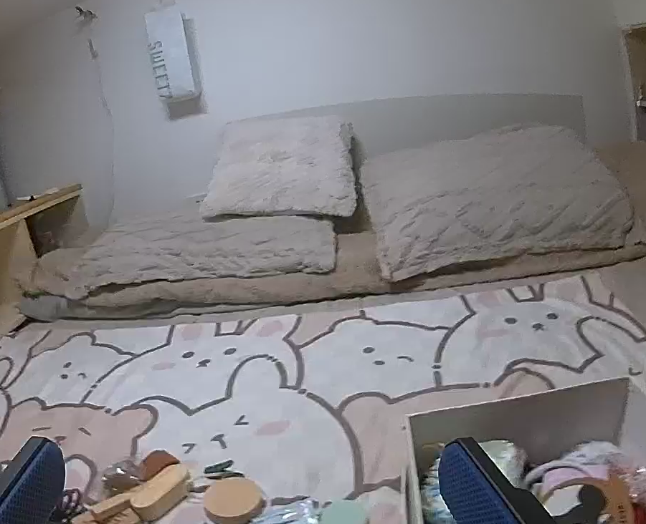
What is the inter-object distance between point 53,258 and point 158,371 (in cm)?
57.6

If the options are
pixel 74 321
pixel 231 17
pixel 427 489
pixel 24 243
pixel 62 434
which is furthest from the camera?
pixel 231 17

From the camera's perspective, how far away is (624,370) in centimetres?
54.4

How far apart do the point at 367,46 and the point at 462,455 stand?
1303 millimetres

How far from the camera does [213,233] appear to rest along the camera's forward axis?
1.04m

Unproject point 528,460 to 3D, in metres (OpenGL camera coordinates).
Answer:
(0.228, -0.201, -0.403)

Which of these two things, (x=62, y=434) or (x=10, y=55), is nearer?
(x=62, y=434)

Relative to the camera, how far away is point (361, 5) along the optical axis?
115.8cm

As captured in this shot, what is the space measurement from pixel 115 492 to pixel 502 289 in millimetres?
785

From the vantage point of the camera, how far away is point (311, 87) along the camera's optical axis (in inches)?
49.04

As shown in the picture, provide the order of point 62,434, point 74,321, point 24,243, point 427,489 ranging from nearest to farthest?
point 427,489 < point 62,434 < point 74,321 < point 24,243

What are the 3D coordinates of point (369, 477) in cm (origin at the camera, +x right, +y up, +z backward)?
(5.9, -24.2, -46.0)

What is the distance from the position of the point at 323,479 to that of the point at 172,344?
0.49 meters

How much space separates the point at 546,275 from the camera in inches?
34.42

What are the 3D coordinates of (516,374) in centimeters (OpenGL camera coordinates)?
(29.2, -15.6, -59.9)

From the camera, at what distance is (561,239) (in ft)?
2.96

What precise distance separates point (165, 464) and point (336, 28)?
1.20m

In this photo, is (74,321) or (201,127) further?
(201,127)

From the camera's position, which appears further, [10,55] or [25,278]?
[10,55]

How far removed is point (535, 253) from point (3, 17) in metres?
1.64

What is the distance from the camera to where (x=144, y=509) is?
41.1 centimetres

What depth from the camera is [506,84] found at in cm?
121.7

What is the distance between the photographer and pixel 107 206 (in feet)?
4.51
